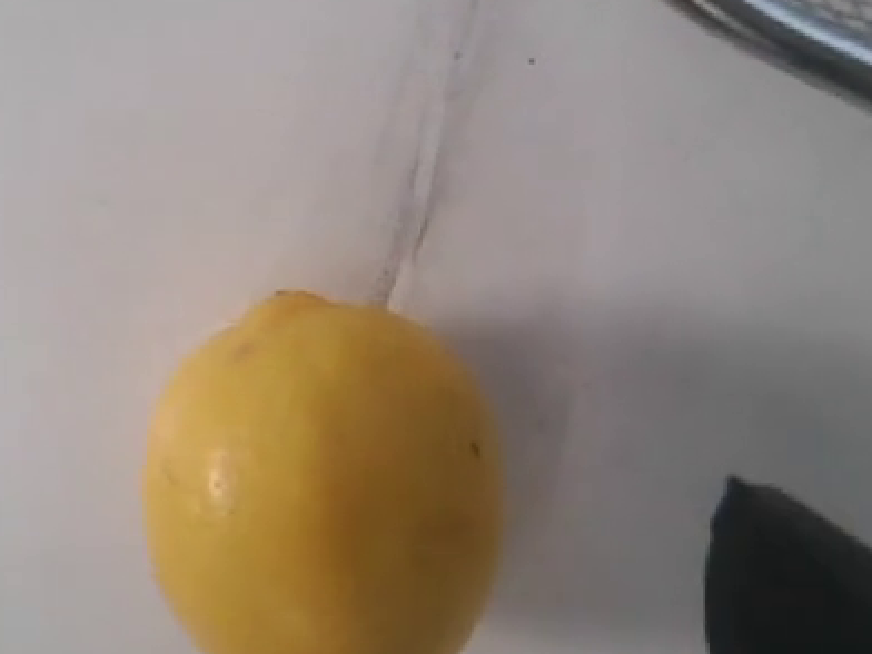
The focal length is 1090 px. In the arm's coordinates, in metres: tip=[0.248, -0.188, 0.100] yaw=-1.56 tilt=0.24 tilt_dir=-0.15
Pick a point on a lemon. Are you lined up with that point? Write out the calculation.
Lemon: at (328, 501)
Going straight down, the gripper lands at: (325, 480)
Error right in the image ≈ 0.000 m
Error up in the image ≈ -0.002 m
Image right, in the arm's axes = (cos(yaw), sin(yaw)) = (cos(-1.56), sin(-1.56)) = (0.011, -1.000)
Image up, in the arm's axes = (-sin(yaw), cos(yaw)) = (1.000, 0.011)
Move = error right × image right + error up × image up = 0.000 × (0.011, -1.000) + (-0.002) × (1.000, 0.011) = (-0.002, 0.000) m
Goal = tip + move = (0.248, -0.188) + (-0.002, 0.000) = (0.246, -0.188) m
Distance to move = √((-0.002)² + 0.000²) = 0.002 m
Lined up (within 0.02 m)? 0.002 < 0.02, so yes
